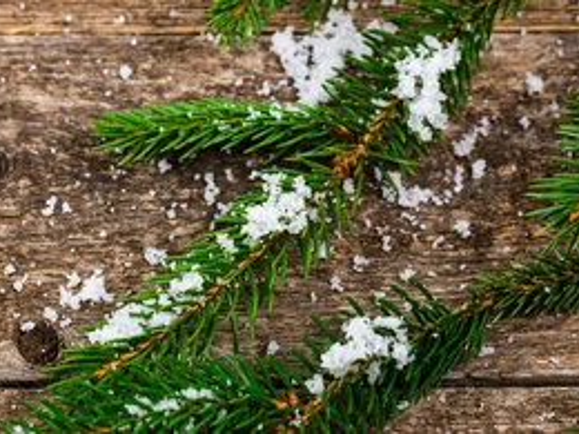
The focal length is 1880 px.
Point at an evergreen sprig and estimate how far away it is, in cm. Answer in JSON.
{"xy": [208, 127], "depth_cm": 64.0}
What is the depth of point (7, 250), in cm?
66.7
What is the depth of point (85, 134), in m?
0.675
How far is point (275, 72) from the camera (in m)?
0.681
